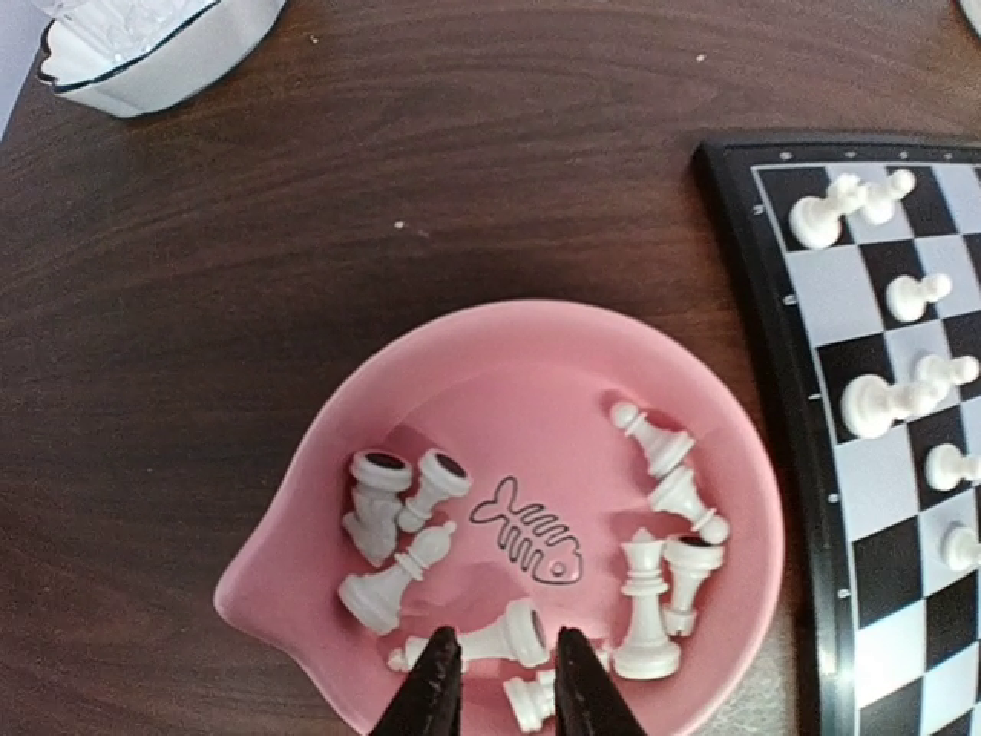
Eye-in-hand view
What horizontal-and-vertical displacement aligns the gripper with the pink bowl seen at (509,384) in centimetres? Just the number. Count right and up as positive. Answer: +0.0, +2.5
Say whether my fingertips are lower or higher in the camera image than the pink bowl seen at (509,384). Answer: lower
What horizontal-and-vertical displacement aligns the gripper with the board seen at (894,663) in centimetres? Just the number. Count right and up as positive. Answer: +13.5, -5.5
